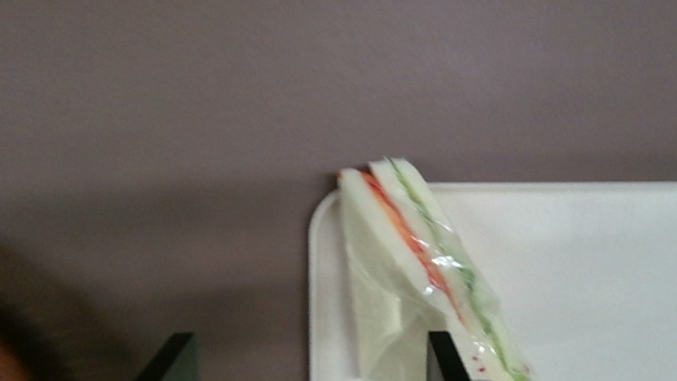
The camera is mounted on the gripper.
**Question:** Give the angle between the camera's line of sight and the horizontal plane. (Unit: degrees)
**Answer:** 81 degrees

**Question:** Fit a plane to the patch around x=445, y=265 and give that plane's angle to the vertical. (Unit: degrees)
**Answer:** 56 degrees

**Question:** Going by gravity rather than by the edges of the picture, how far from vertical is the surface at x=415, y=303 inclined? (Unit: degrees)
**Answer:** 46 degrees

